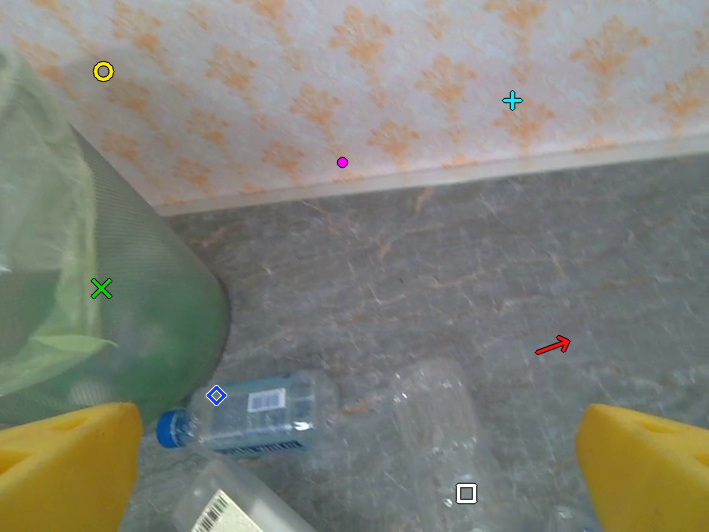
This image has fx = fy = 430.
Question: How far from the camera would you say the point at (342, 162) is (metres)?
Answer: 0.538m

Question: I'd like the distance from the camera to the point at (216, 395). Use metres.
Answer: 0.364m

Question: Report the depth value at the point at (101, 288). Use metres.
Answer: 0.313m

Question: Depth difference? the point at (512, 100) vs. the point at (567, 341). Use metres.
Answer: 0.083m

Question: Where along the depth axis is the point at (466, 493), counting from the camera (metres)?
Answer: 0.285m

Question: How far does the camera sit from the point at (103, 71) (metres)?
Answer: 0.473m

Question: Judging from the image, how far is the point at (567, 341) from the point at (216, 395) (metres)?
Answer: 0.295m

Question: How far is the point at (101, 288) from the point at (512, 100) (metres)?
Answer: 0.407m

